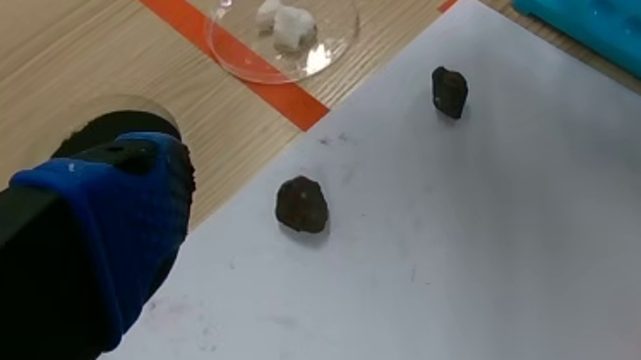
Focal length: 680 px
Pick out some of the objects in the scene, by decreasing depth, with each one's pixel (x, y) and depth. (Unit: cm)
1. clear petri dish: [107, 117], 38.2 cm
2. dark brown rock: [449, 88], 35.6 cm
3. dark brown rock: [300, 203], 32.7 cm

